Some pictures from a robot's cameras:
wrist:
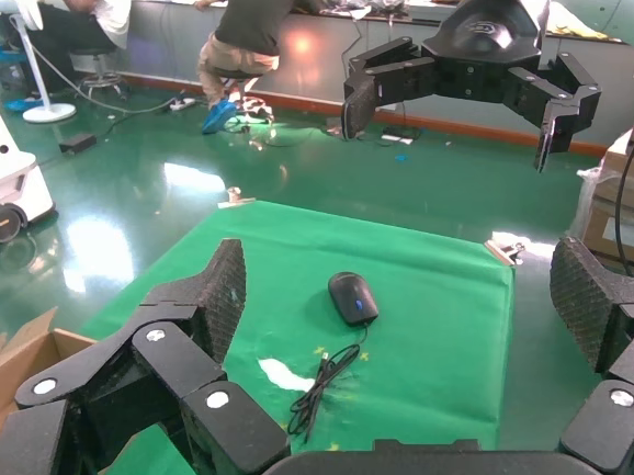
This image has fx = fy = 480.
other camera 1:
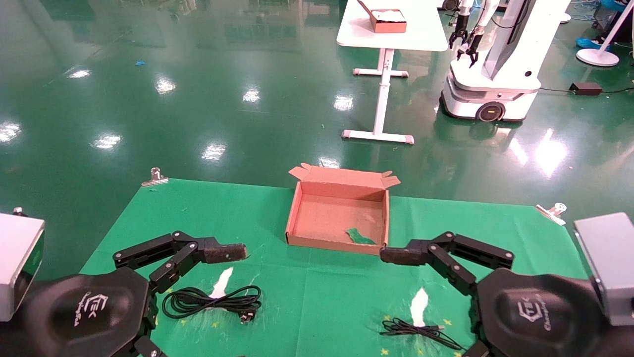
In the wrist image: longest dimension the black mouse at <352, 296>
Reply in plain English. At full length, the black mouse at <352, 296> measures close to 9.1 cm.
